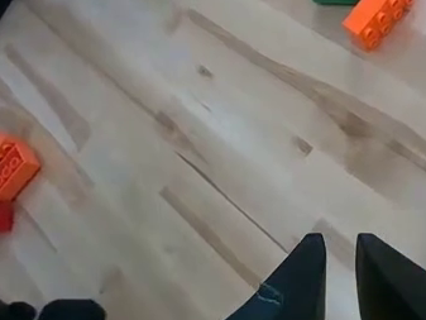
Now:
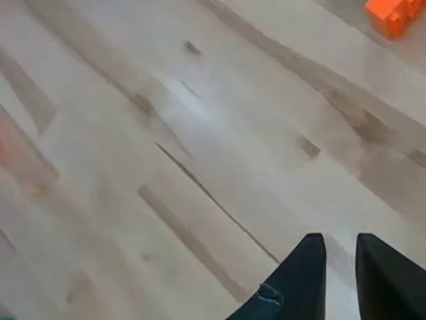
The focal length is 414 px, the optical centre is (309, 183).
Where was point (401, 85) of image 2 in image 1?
[378, 88]
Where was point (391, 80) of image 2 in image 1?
[370, 85]
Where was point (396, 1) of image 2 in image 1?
[368, 18]
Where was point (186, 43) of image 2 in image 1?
[200, 68]
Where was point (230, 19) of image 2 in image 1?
[236, 45]
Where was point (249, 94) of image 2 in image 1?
[253, 105]
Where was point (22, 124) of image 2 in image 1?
[63, 144]
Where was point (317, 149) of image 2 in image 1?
[311, 147]
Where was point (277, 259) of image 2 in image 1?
[281, 246]
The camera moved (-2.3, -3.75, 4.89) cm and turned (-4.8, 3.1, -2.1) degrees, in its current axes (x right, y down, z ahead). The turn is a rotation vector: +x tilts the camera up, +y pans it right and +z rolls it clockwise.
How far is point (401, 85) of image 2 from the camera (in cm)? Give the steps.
Match in image 1: (378, 88)
Lens distortion: small
With the camera's turn undone = (378, 88) rotated by (4.8, -3.1, 2.1) degrees = (361, 54)
Parallax in x = 361 - 401 = -40 px
Pixels from centre = 361 - 309 = 52 px
Depth = (focal length * move right - pixels from centre * move ahead) / parallax = (414 * (-2.3) - 52 * 4.89) / (-40) = (-952.2 - 254.28) / (-40) = -1206.48 / (-40) = 30.2 cm
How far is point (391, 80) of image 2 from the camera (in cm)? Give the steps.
Match in image 1: (370, 85)
Lens distortion: small
With the camera's turn undone = (370, 85) rotated by (4.8, -3.1, 2.1) degrees = (353, 50)
Parallax in x = 353 - 391 = -38 px
Pixels from centre = 353 - 309 = 44 px
Depth = (focal length * move right - pixels from centre * move ahead) / parallax = (414 * (-2.3) - 44 * 4.89) / (-38) = (-952.2 - 215.16) / (-38) = -1167.36 / (-38) = 30.7 cm
